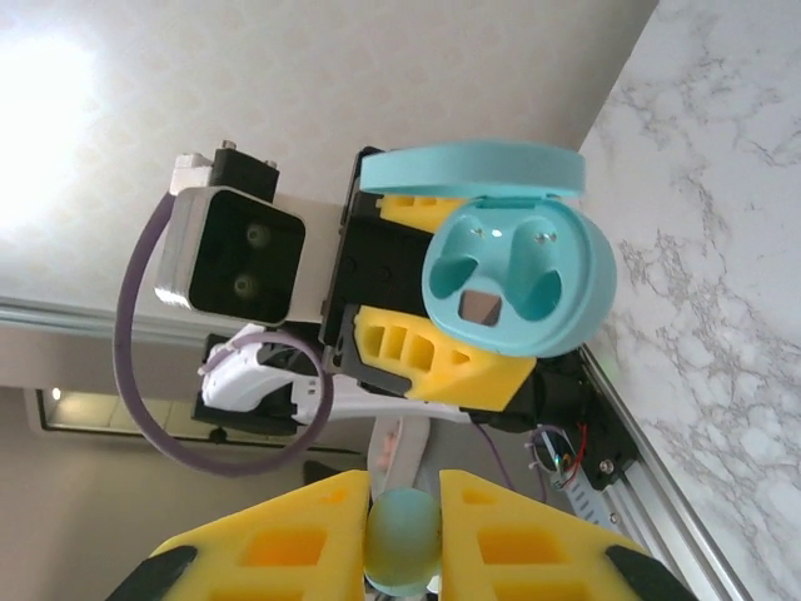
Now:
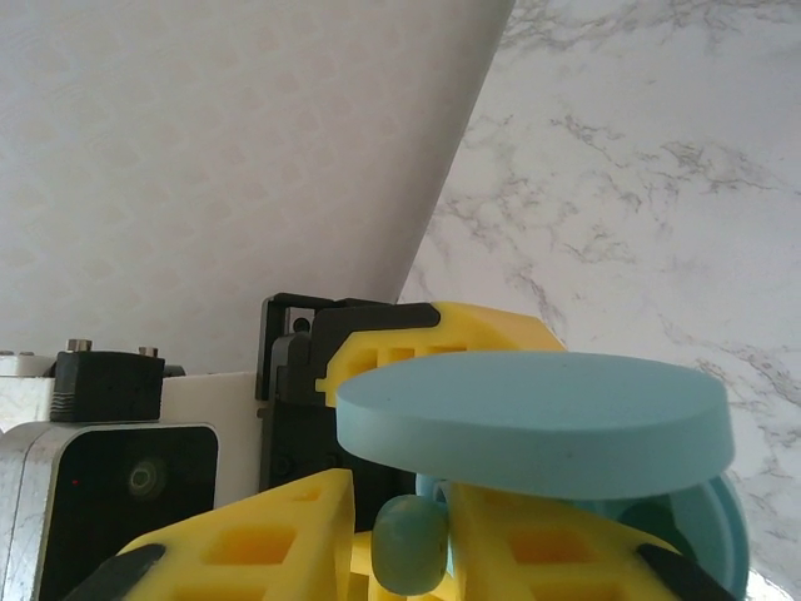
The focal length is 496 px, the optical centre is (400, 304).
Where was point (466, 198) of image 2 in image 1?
[645, 84]
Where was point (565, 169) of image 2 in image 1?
[777, 44]
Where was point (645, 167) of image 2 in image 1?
out of view
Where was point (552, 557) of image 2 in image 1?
on the gripper
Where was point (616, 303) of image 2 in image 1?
[799, 217]
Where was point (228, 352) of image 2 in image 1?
hidden
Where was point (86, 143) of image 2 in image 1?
[268, 28]
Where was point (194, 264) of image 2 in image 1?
[356, 148]
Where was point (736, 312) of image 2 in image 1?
out of view
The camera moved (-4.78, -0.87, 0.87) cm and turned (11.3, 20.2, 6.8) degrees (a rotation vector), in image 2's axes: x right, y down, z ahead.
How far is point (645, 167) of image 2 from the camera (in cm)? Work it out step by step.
Match in image 1: out of view, so can't triangulate
Depth ~ 44.7 cm
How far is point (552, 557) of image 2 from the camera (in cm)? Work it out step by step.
Match in image 1: it moves with the camera, so can't triangulate
Depth ~ 7.1 cm
